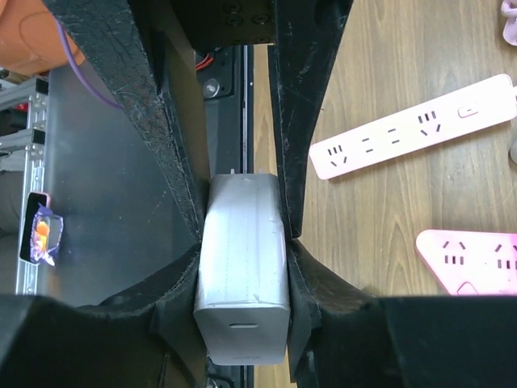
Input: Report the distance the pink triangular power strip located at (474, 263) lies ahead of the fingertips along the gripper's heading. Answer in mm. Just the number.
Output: 57
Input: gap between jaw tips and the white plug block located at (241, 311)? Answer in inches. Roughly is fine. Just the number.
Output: 2
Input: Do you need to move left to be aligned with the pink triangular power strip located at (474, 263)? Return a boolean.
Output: false
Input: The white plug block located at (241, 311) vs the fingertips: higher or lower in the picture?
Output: lower
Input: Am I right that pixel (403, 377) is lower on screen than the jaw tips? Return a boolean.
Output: true
